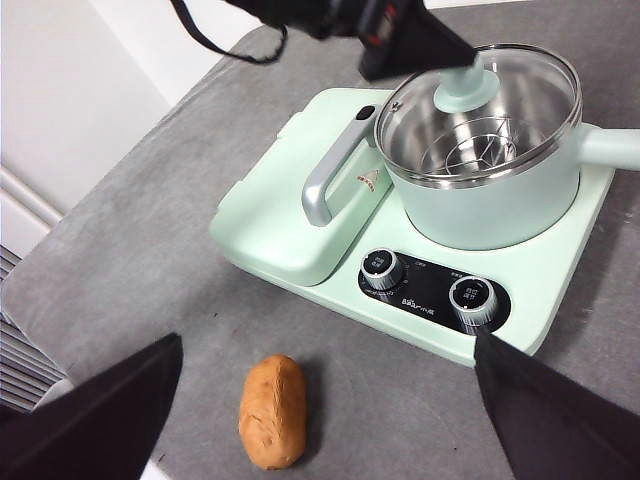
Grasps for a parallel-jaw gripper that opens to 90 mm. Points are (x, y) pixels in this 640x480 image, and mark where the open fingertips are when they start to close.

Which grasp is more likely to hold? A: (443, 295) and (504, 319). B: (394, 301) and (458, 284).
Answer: A

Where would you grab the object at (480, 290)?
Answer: [[439, 312], [510, 295]]

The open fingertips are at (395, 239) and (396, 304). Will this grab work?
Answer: No

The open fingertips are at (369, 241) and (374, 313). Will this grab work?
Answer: Yes

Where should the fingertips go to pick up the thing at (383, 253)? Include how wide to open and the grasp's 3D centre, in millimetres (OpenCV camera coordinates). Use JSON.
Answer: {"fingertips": [[352, 260], [419, 285]], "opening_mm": 73, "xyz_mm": [50, 30, 402]}

